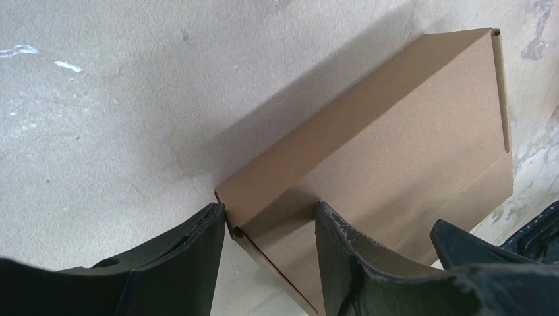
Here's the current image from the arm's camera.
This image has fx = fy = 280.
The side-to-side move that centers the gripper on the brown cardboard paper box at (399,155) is 73 mm to the right.
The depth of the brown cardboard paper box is 160 mm.
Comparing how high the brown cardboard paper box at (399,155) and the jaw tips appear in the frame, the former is higher.
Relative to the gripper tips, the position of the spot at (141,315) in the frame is lower.
